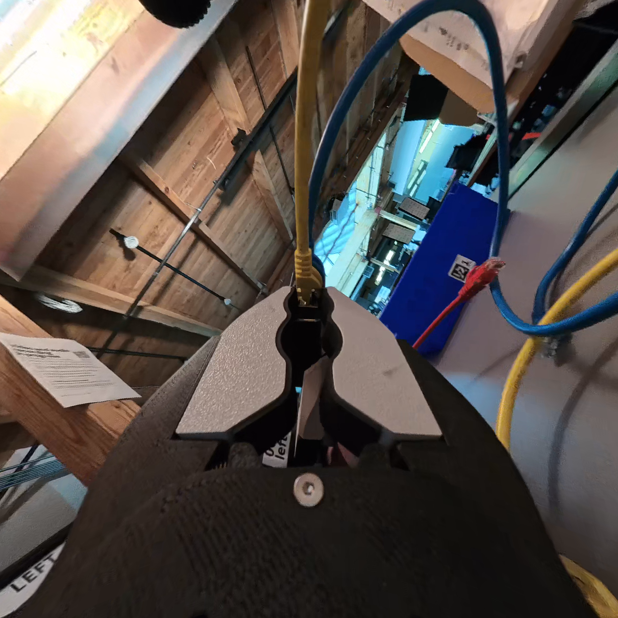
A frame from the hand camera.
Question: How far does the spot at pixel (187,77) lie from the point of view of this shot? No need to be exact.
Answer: Roughly 248 cm.

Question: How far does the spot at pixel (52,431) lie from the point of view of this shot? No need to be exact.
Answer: Roughly 79 cm.

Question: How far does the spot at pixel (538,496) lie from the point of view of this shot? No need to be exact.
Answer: Roughly 13 cm.

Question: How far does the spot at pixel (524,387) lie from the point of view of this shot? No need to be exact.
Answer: Roughly 18 cm.

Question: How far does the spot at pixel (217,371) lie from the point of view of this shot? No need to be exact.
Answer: Roughly 8 cm.

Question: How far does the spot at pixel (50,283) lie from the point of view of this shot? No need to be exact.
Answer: Roughly 207 cm.

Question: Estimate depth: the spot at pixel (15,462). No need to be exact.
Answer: The depth is 275 cm.

